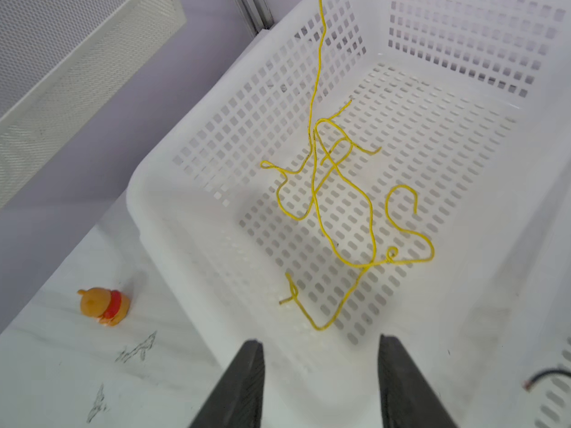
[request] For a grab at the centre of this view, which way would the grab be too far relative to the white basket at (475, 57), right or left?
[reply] left
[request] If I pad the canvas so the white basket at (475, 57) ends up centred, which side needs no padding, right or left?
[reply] left
